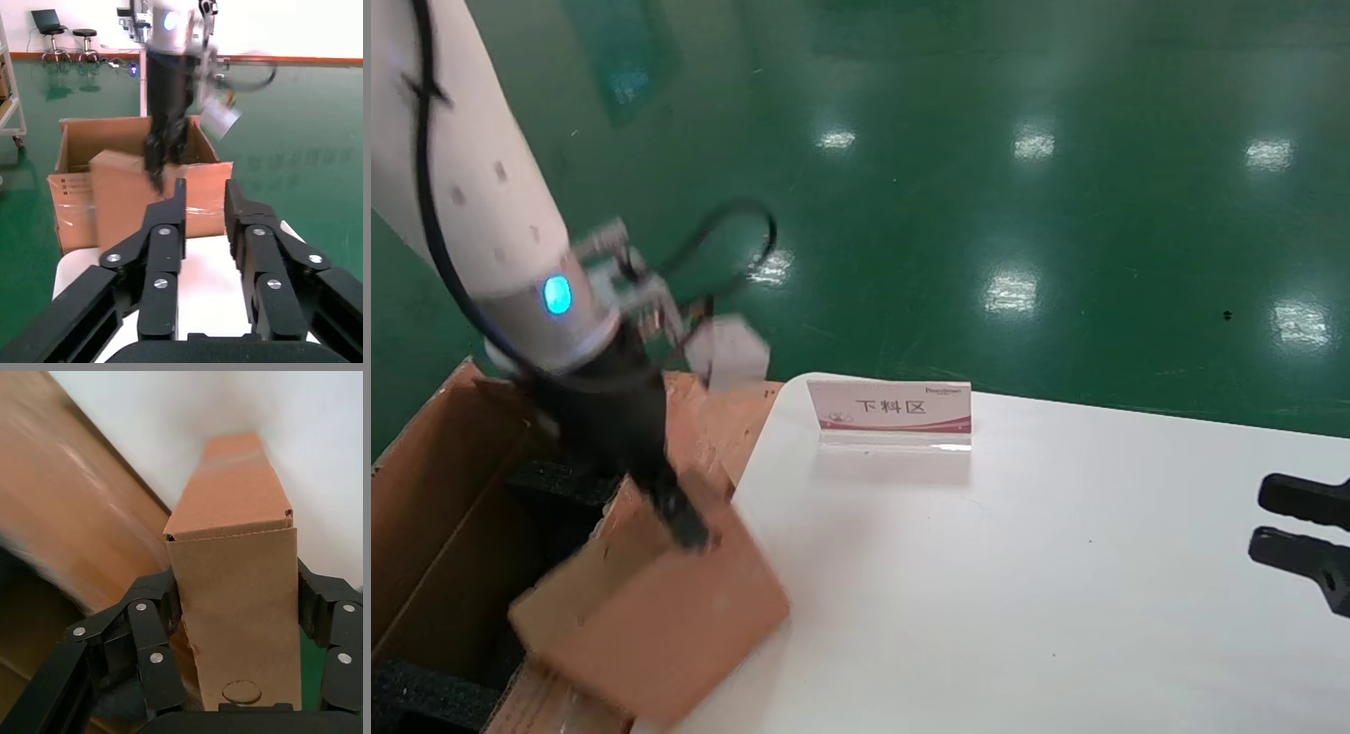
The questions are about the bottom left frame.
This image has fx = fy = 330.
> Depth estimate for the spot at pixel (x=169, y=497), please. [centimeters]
Around 36.8 centimeters.
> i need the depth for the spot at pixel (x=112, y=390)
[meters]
The depth is 0.318 meters.
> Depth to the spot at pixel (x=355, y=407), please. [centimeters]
It's 30.3 centimeters away.
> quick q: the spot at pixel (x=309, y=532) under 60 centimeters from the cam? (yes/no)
yes
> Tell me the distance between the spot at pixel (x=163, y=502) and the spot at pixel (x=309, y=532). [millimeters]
Roughly 171 millimeters in a straight line.
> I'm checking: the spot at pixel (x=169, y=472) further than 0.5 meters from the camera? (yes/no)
no
